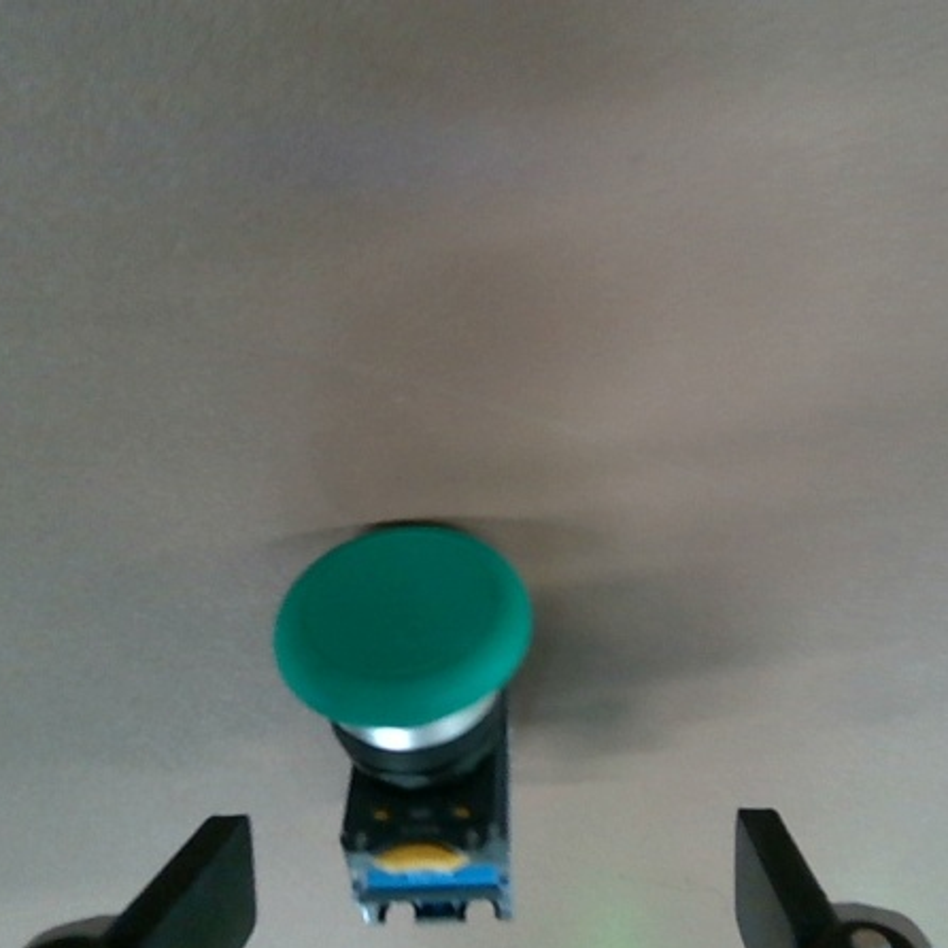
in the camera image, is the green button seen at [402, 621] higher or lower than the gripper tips Higher.
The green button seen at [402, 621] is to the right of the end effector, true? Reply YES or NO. NO.
